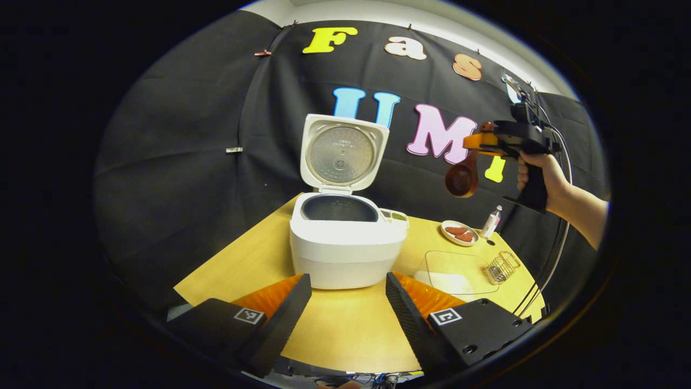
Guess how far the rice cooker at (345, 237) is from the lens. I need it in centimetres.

28.7 centimetres

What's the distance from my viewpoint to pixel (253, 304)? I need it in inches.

3.2 inches

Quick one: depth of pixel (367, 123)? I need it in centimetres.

44.4 centimetres

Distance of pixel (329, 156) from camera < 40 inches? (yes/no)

yes

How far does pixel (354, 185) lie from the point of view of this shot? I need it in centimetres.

56.0 centimetres

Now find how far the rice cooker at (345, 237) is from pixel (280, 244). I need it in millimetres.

285 millimetres

